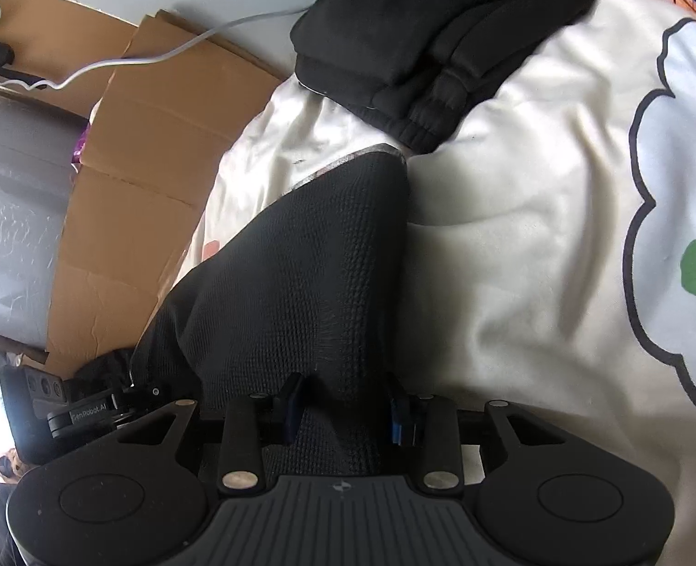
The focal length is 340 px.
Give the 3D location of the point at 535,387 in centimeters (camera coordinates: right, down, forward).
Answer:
(6.3, 3.4, 9.8)

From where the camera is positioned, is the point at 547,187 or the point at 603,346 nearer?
the point at 603,346

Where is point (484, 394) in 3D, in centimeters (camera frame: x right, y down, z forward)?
(4.9, 3.9, 11.0)

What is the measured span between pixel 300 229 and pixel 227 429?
0.104 meters

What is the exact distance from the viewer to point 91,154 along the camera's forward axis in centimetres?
34.5

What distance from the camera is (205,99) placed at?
364mm

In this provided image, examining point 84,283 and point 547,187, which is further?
point 84,283

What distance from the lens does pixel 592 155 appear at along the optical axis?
10.3 centimetres

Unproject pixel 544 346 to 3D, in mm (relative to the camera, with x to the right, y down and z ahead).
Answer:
(67, 21, 101)

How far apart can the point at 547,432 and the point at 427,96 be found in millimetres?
173

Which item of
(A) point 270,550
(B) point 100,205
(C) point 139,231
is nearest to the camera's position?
(A) point 270,550

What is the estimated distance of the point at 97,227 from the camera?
430 mm

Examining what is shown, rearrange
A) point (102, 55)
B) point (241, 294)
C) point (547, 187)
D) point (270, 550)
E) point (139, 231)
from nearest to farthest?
1. point (270, 550)
2. point (547, 187)
3. point (241, 294)
4. point (102, 55)
5. point (139, 231)

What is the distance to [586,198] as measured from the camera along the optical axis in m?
0.104

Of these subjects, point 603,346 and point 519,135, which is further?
point 519,135

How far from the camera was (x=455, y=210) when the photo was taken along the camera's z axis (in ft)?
0.487

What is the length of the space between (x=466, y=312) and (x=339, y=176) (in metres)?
0.082

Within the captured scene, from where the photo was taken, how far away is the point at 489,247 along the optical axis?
0.127 metres

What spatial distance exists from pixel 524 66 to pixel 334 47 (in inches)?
5.89

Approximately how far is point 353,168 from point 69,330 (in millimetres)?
744

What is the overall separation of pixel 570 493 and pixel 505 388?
6.2cm

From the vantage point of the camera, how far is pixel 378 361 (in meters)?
0.111

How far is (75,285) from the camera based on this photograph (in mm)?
489
